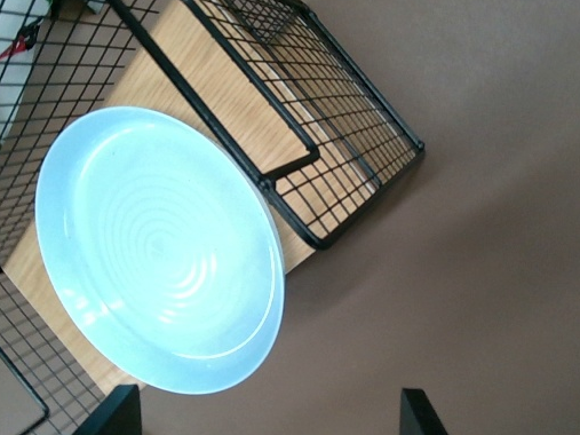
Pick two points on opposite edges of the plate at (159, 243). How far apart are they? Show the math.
Actual size ≈ 17.9 cm
Edges: (60, 132), (258, 365)
Apparent size = sqrt((258 - 60)^2 + (365 - 132)^2) = 306 px
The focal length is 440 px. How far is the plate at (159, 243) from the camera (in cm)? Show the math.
Depth = focal length * actual size / apparent size = 440 * 17.9 / 306 = 25.7 cm
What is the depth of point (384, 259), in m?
0.407
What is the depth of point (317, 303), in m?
0.450
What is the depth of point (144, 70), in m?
0.248
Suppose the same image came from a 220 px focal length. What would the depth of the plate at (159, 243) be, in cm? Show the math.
Depth = focal length * actual size / apparent size = 220 * 17.9 / 306 = 12.9 cm
